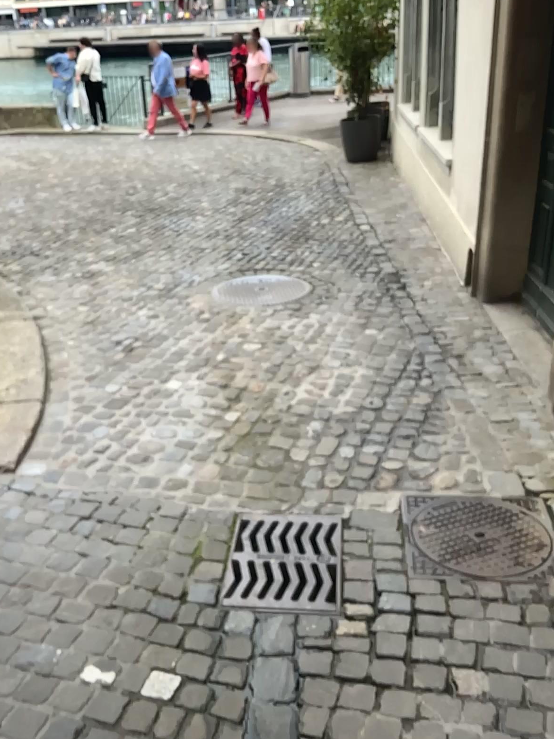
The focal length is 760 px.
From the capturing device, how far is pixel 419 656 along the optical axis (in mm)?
2130

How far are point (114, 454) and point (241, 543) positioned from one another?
32.8 inches

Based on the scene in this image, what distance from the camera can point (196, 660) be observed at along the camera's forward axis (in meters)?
2.13

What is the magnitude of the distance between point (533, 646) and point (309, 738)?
0.70m

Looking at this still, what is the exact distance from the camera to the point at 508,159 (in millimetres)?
4437

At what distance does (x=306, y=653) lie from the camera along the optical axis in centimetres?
217

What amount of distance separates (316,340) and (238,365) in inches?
20.9

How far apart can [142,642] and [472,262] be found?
11.4 ft

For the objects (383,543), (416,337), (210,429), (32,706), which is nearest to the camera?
(32,706)

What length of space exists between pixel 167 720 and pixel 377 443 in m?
1.67

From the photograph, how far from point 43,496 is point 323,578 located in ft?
3.77

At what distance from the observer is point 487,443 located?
130 inches

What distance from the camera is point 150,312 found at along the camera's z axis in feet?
15.4

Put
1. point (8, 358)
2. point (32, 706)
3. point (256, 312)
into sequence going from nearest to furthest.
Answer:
point (32, 706), point (8, 358), point (256, 312)

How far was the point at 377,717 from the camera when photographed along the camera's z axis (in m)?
1.93

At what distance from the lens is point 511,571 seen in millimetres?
2484

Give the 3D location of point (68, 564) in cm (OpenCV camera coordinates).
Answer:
(-68, 64, 250)

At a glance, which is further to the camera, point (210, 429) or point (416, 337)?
point (416, 337)

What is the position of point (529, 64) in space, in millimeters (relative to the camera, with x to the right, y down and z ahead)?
(1387, -1677, 4215)

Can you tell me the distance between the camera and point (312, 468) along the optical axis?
3149mm

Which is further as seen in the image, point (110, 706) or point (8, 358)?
point (8, 358)

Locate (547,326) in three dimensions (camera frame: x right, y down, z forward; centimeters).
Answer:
(159, -25, 452)
